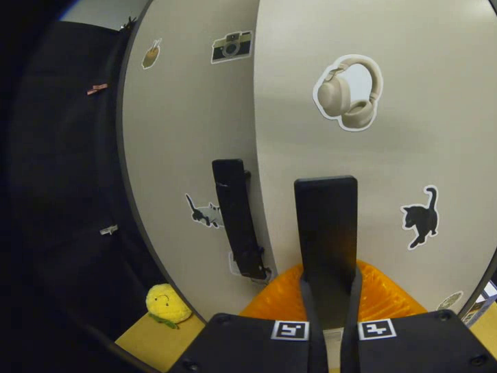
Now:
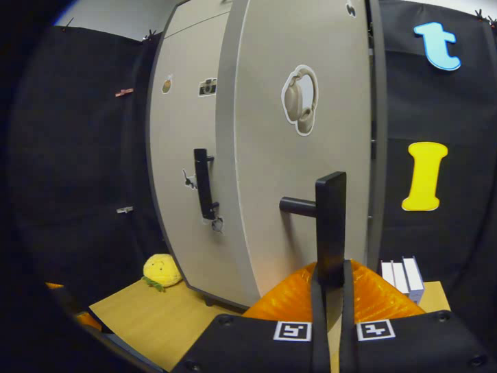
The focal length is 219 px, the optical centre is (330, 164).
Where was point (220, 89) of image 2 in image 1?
moved
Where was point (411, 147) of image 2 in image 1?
hidden
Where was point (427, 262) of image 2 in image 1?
hidden
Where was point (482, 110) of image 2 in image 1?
out of view
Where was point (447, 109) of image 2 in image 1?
hidden
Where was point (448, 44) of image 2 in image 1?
hidden
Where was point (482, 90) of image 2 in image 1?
out of view
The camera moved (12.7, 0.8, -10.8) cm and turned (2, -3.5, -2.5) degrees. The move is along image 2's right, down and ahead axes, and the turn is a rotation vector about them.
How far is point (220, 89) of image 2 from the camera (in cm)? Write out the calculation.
In image 1: it moved, so can't triangulate
Estimated depth ~ 10.5 cm
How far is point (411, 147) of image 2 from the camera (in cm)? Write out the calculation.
In image 1: hidden, so can't triangulate
Estimated depth ~ 71.2 cm
